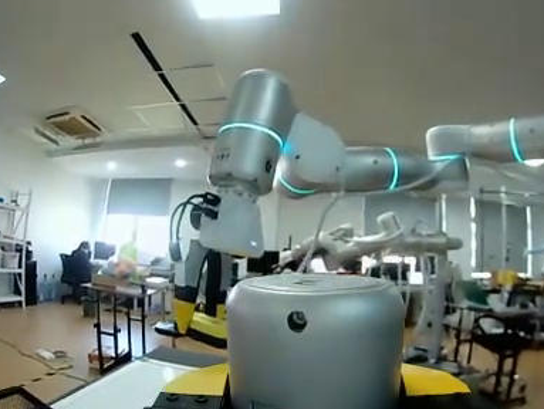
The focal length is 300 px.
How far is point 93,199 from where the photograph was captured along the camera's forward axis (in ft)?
16.71

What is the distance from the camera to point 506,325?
161.6 centimetres

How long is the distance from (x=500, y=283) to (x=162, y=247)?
546.5 centimetres

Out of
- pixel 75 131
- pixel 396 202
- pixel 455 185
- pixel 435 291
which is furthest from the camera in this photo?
pixel 396 202

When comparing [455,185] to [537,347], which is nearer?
[455,185]

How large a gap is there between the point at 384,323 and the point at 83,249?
5598mm

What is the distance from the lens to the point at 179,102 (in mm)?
3142

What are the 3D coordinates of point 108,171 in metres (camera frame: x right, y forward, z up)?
(-3.005, 4.914, 0.671)

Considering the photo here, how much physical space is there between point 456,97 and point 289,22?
5.772ft

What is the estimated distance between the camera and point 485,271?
3.73m

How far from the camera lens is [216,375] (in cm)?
9.2

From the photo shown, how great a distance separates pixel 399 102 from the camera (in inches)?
108.80

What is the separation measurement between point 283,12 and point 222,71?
0.93 metres

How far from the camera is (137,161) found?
456.5 cm

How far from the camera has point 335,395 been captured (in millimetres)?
63

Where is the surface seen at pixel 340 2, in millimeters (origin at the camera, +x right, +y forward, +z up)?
(386, 1653, 1378)

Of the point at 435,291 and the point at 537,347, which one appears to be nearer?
the point at 435,291

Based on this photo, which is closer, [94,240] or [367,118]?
[367,118]

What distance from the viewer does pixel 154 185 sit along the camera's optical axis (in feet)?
16.64

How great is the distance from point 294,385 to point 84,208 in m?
6.01

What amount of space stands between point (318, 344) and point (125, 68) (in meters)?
3.08

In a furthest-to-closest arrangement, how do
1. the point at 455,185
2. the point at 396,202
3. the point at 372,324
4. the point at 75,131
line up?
the point at 396,202
the point at 75,131
the point at 455,185
the point at 372,324

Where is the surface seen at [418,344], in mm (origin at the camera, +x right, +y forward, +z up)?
(1069, 1869, -1038)
